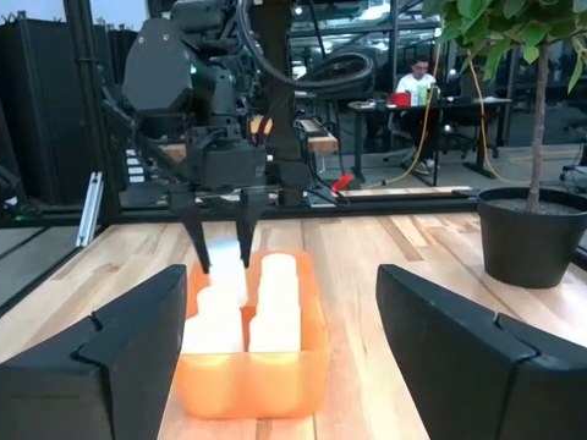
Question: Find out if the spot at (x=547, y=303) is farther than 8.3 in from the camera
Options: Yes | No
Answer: Yes

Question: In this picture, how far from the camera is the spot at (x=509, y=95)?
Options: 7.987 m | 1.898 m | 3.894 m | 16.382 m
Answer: 3.894 m

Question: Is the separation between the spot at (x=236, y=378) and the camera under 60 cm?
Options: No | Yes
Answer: Yes

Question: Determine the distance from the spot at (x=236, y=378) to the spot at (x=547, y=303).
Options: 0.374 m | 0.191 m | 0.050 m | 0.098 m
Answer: 0.374 m

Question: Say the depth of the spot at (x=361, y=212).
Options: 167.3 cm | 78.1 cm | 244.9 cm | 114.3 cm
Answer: 78.1 cm

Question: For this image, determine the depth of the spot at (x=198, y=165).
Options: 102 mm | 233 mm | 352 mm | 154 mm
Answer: 352 mm

